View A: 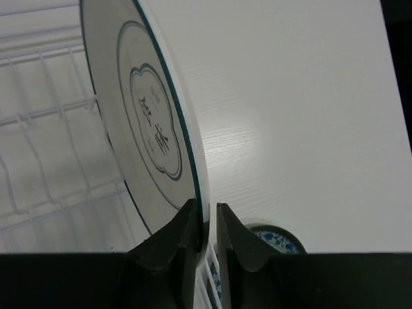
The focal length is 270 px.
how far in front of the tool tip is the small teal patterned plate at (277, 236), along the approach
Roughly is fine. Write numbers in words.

ninety-five millimetres

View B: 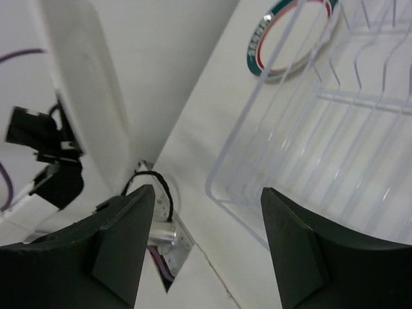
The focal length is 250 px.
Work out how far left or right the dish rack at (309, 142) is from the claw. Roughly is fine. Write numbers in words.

one hundred fifty-eight millimetres to the right

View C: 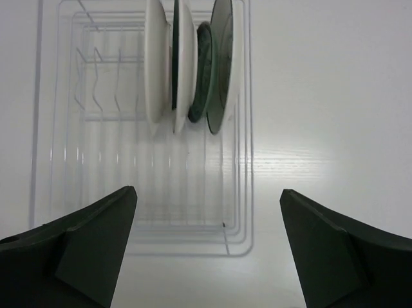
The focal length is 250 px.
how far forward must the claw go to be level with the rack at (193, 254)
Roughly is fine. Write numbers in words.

eighty-two millimetres

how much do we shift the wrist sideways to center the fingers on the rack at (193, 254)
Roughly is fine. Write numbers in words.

twenty-seven millimetres to the left

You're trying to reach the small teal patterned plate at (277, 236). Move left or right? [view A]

right

